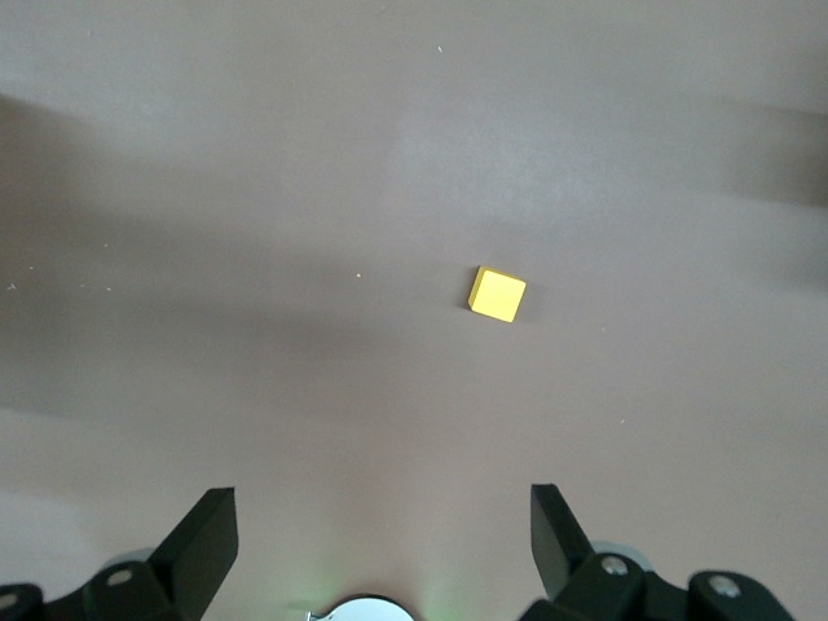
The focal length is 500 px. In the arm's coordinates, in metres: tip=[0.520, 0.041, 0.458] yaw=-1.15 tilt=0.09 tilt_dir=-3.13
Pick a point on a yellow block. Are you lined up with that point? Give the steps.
Yellow block: pixel (496, 296)
Going straight down, the gripper lands at: (418, 285)
Error right in the picture ≈ 0.090 m
Error up in the picture ≈ -0.007 m
Picture right, in the arm's axes = (cos(yaw), sin(yaw)) = (cos(-1.15), sin(-1.15)) = (0.408, -0.913)
Picture up, in the arm's axes = (-sin(yaw), cos(yaw)) = (0.913, 0.408)
Move = error right · picture right + error up · picture up = 0.090 · (0.408, -0.913) + (-0.007) · (0.913, 0.408) = (0.030, -0.085) m
Target = tip + move = (0.520, 0.041) + (0.030, -0.085) = (0.550, -0.044) m
Distance to move = √(0.030² + (-0.085)²) = 0.090 m
Lined up (within 0.02 m)? 0.090 ≥ 0.02, so no
